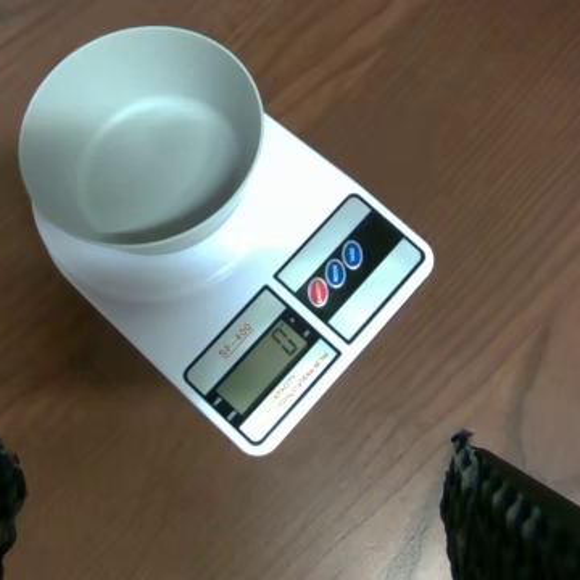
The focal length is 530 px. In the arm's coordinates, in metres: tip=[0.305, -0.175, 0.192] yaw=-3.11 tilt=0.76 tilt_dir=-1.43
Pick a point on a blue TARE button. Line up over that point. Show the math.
Blue TARE button: at (352, 248)
Where the gripper would land: (272, 459)
Offset right in the picture ≈ 0.047 m
Offset up in the picture ≈ 0.112 m
Picture right, in the arm's axes = (cos(yaw), sin(yaw)) = (cos(-3.11), sin(-3.11)) = (-1.000, -0.032)
Picture up, in the arm's axes = (-sin(yaw), cos(yaw)) = (0.032, -1.000)
Move = offset right · picture right + offset up · picture up = 0.047 · (-1.000, -0.032) + 0.112 · (0.032, -1.000) = (-0.043, -0.114) m
Goal = tip + move = (0.305, -0.175) + (-0.043, -0.114) = (0.262, -0.289) m
Distance to move = √((-0.043)² + (-0.114)²) = 0.122 m
Already lined up (within 0.02 m)? 0.122 ≥ 0.02, so no
